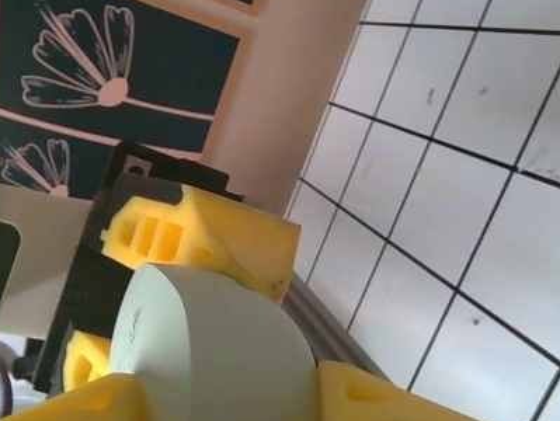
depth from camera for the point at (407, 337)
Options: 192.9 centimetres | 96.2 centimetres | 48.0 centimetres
48.0 centimetres
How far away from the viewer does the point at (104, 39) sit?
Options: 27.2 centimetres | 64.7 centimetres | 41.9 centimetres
64.7 centimetres
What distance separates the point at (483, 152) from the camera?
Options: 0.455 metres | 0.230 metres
0.455 metres
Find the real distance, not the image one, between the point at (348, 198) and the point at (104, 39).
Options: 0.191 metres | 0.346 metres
0.346 metres
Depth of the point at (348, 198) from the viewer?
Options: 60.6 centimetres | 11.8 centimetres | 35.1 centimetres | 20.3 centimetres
60.6 centimetres
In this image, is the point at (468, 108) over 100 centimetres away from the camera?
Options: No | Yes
No
